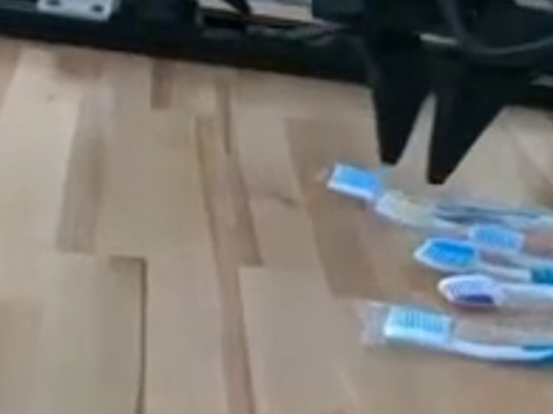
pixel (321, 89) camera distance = 27.4 inches
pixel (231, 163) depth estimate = 22.1 inches
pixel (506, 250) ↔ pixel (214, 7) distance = 13.1 inches
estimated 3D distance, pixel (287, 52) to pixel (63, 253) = 12.7 inches
